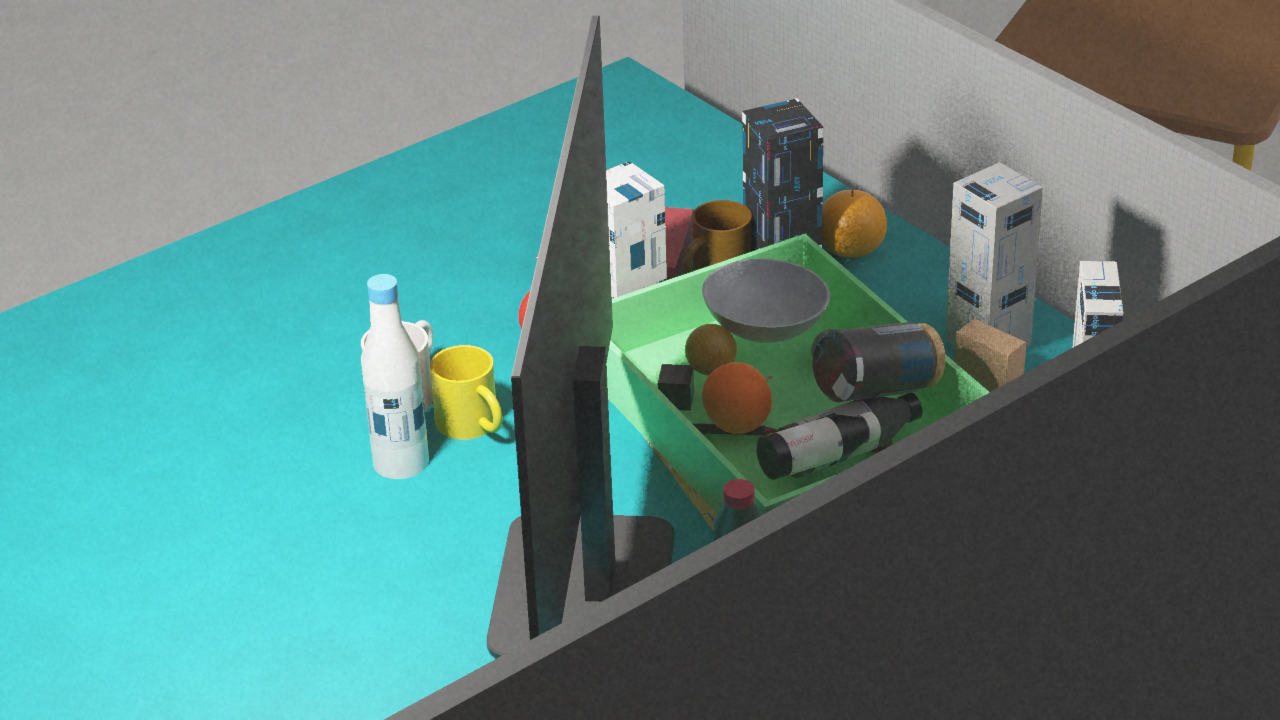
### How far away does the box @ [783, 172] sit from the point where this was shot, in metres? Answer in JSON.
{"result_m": 2.86}

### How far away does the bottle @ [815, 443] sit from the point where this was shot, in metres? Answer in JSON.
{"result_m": 2.56}

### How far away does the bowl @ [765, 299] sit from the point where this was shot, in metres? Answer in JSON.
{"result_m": 2.83}

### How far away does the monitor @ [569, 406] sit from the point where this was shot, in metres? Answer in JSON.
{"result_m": 2.33}

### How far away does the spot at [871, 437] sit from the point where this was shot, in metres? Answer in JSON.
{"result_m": 2.60}

